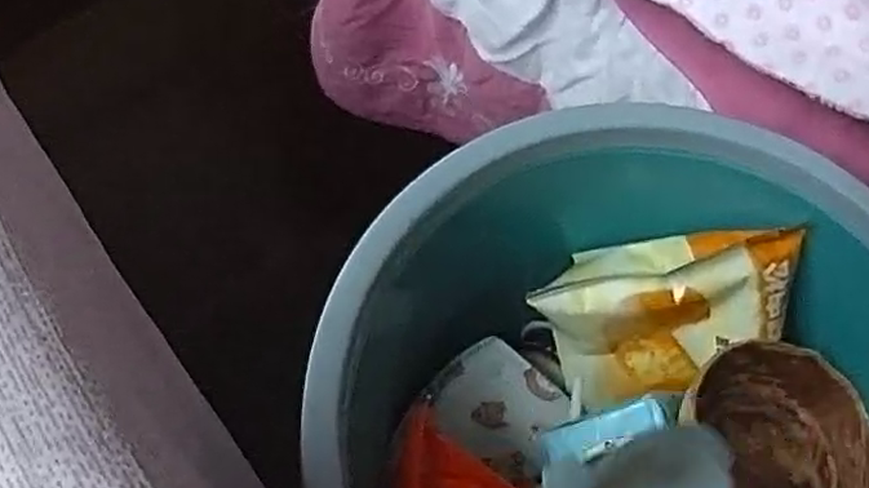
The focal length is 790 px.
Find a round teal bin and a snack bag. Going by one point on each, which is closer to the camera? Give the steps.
Round teal bin: at (443, 271), depth ≈ 26.9 cm
Snack bag: at (643, 311), depth ≈ 30.6 cm
Comparison: 26.9 < 30.6
Closer: round teal bin
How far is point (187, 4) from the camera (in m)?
0.89
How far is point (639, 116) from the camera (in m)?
0.27
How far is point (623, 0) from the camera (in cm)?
35.3
